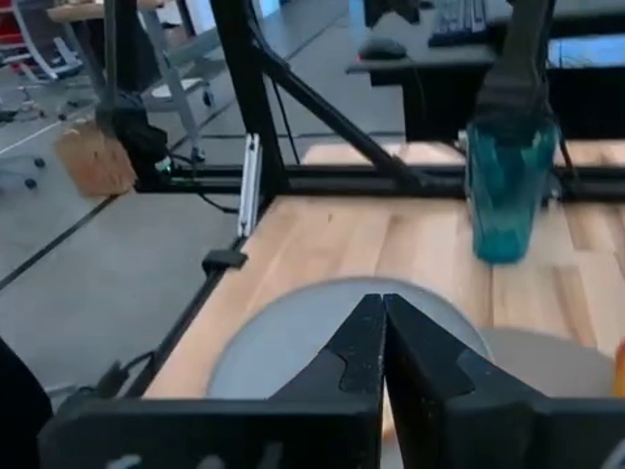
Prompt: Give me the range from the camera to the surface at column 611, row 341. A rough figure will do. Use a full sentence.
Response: The range from the camera to the surface at column 611, row 341 is 38 cm.

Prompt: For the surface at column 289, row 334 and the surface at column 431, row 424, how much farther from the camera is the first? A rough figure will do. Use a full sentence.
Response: The depth gap between the surface at column 431, row 424 and the farther surface at column 289, row 334 is 38 cm.

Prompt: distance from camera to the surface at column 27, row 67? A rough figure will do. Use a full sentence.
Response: In camera coordinates, the surface at column 27, row 67 has a depth of 424 cm.

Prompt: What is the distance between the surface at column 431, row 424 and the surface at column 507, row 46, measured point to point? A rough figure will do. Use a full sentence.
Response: The 3D distance between the surface at column 431, row 424 and the surface at column 507, row 46 comes to 54 cm.

